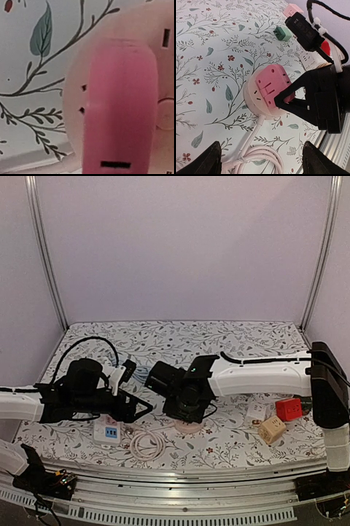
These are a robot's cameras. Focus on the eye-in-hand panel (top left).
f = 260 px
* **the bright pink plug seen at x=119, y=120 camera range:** 59 millimetres
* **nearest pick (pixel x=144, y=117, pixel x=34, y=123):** Pixel x=144, y=117
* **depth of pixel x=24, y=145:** 174 millimetres
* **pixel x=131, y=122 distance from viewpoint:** 59 millimetres
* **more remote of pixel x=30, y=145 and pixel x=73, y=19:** Pixel x=30, y=145
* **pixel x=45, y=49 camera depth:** 154 millimetres
